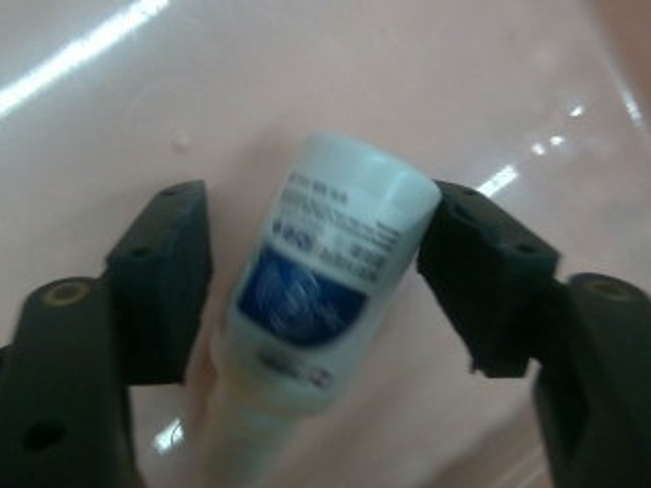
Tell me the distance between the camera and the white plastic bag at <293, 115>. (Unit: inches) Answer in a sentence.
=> I can't answer that: there isn't a white plastic bag in the photo.
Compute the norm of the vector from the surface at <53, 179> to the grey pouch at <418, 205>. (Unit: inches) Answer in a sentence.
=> I don't see any grey pouch in this image.
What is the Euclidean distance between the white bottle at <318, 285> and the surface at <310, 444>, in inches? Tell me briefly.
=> 2.2 in or so.
